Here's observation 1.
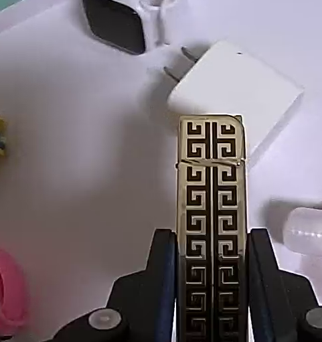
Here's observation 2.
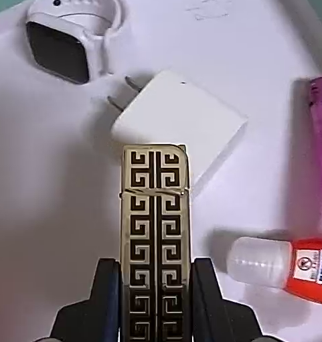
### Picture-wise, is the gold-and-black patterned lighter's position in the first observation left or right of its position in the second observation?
right

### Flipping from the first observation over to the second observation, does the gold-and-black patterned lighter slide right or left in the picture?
left

